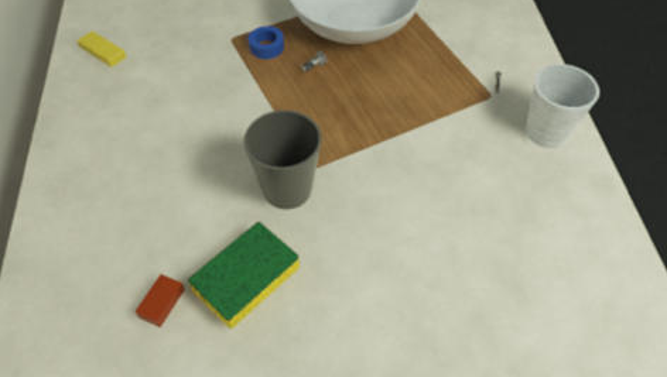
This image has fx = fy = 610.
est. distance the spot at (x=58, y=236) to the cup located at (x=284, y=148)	0.278 metres.
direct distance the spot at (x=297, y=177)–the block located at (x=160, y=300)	0.193 metres.
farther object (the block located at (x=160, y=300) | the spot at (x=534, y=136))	The spot at (x=534, y=136).
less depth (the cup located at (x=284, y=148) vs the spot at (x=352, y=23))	The cup located at (x=284, y=148).
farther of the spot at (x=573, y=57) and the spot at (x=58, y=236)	The spot at (x=573, y=57).
